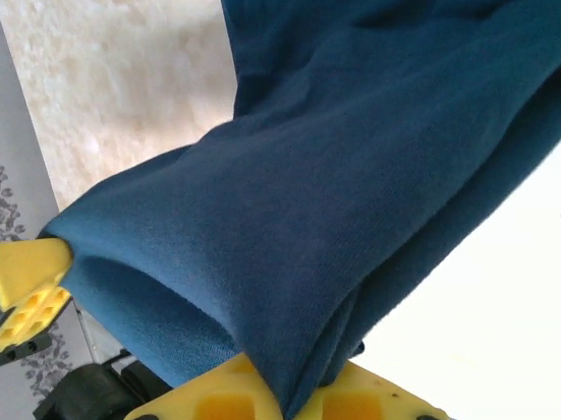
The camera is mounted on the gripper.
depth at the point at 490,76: 14 cm
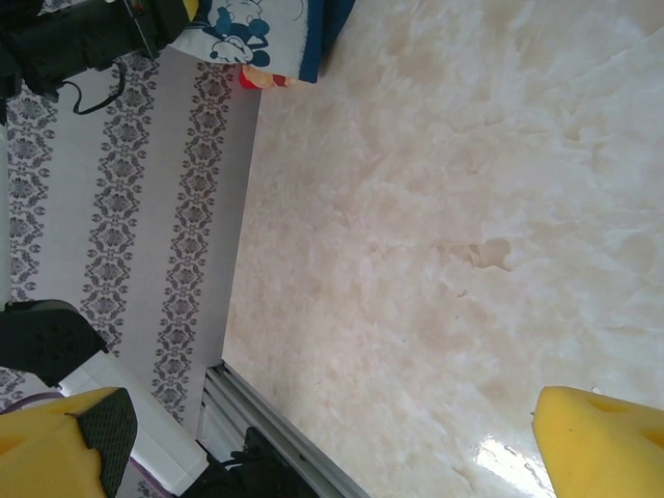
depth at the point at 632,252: 27 cm
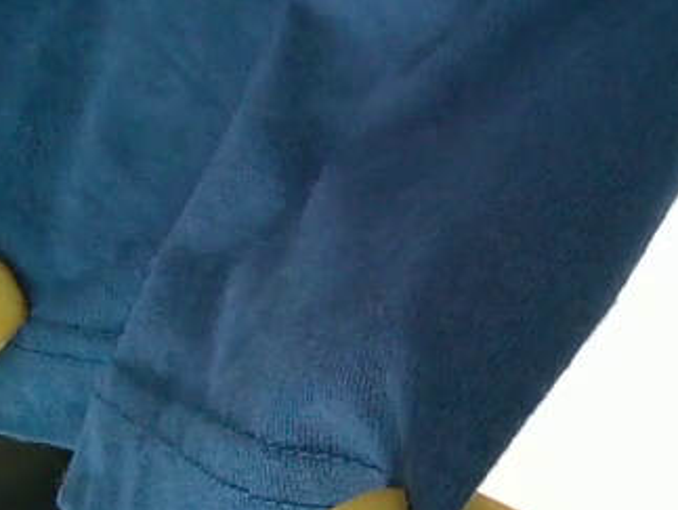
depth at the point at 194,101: 19 cm
